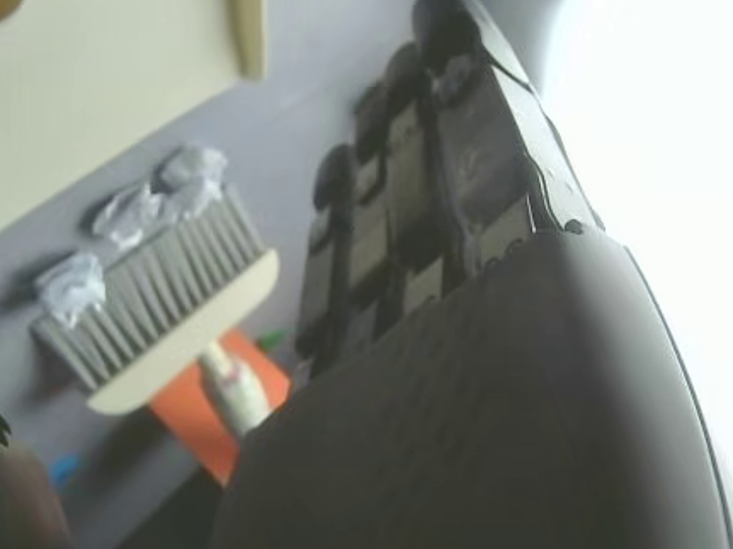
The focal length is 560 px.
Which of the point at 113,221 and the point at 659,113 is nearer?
the point at 113,221

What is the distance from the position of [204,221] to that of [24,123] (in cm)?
14.5

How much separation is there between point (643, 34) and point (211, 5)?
1.027 ft

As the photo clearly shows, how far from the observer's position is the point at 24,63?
0.647 feet

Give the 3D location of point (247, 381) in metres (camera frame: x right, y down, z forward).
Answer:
(-0.088, 0.079, 0.417)

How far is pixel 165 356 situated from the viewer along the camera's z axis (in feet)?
1.211

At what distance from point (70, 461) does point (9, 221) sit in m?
0.274

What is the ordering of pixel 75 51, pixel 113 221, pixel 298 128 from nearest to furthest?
pixel 75 51 < pixel 113 221 < pixel 298 128

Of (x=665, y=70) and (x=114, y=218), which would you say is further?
(x=665, y=70)

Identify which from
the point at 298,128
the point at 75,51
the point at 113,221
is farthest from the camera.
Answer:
the point at 298,128

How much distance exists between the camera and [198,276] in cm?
36.8

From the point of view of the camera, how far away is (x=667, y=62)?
1.333ft

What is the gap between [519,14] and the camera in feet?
1.383

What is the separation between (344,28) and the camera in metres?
0.354

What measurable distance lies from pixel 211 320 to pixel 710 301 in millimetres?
480

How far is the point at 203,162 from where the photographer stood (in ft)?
0.986

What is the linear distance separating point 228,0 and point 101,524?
0.561 meters

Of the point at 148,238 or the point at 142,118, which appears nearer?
the point at 142,118

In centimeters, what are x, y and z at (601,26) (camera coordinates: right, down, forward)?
(17.4, -18.4, 40.9)

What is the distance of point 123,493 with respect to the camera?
590 millimetres

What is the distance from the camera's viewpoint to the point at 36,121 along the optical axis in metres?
0.218

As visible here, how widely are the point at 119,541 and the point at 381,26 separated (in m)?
0.669

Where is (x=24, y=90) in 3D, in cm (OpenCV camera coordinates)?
(-12.8, -6.9, 20.4)
